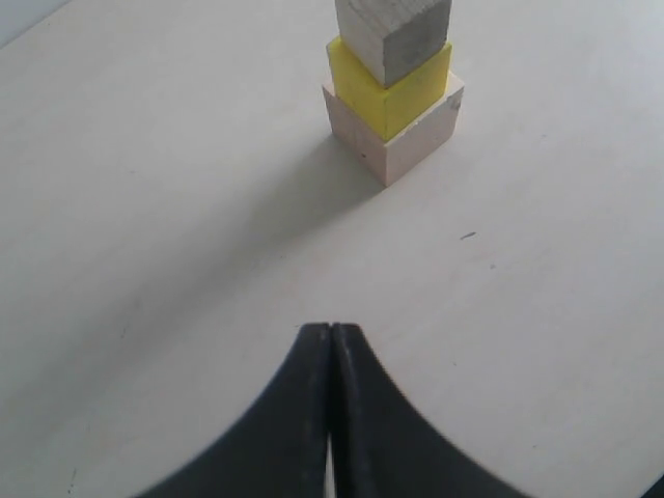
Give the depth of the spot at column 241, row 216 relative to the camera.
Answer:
The camera is 18.2 inches from the spot at column 241, row 216.
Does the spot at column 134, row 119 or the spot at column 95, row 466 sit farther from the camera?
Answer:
I think the spot at column 134, row 119.
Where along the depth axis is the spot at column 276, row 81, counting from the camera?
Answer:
Looks like 19.8 inches.
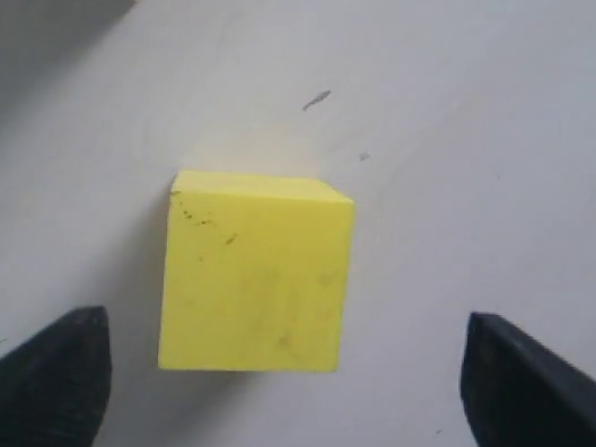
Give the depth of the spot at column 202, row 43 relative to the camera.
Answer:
The camera is 8.6 inches from the spot at column 202, row 43.
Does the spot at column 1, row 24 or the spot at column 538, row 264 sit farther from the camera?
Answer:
I think the spot at column 538, row 264.
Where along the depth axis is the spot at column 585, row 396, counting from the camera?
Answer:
Looks like 3.4 inches.
